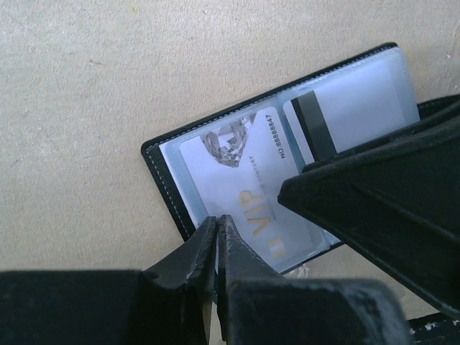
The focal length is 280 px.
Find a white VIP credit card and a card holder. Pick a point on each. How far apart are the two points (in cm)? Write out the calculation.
White VIP credit card: at (240, 162), depth ≈ 14.9 cm
Card holder: at (312, 144), depth ≈ 15.1 cm
Offset across the image ≈ 4.0 cm
Depth offset = 15.1 − 14.9 = 0.2 cm
Total distance = √(offset across the image² + depth offset²) = √(4.0² + 0.2²) = 4.0 cm
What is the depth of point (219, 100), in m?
0.153
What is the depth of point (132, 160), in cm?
14.8
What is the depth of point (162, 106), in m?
0.147
